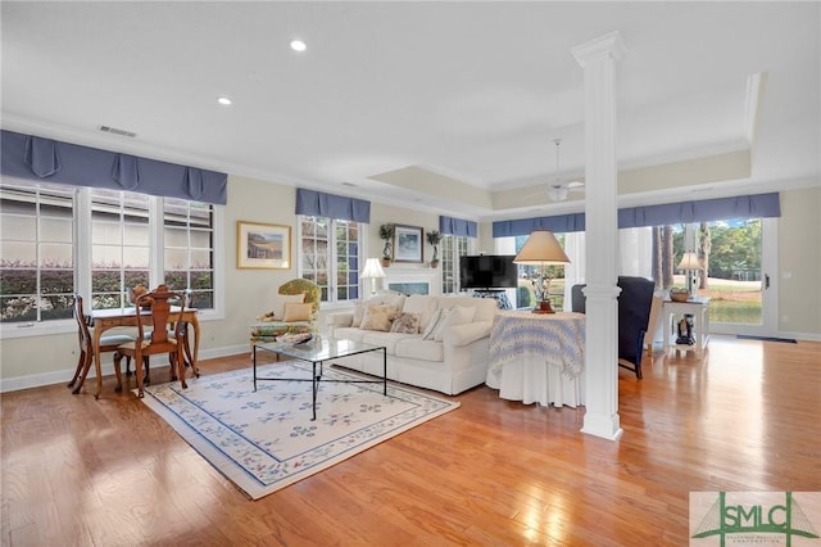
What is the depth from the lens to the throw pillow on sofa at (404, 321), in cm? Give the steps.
Opposite edges: (389, 329), (419, 329)
True span parallel to the image plane ≈ 32.9 cm
Apparent span = 419 − 389 = 30 px
Focal length ≈ 380 px
Depth = focal length × true span ÷ apparent span = 380 × 32.9 ÷ 30 = 416.7 cm
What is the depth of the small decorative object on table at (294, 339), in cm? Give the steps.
Opposite edges: (276, 339), (312, 338)
True span parallel to the image plane ≈ 36.7 cm
Apparent span = √((312 − 276)² + (339 − 338)²) = 36 px
Depth = focal length × true span ÷ apparent span = 380 × 36.7 ÷ 36 = 387.4 cm
